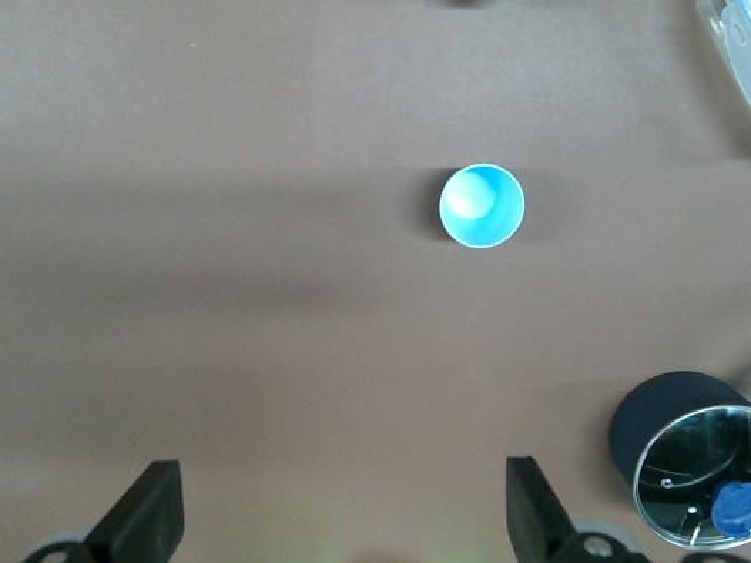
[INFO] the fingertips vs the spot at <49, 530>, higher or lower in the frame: higher
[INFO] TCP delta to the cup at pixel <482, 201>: right 118 mm / up 77 mm / forward 418 mm
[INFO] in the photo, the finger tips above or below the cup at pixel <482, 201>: below
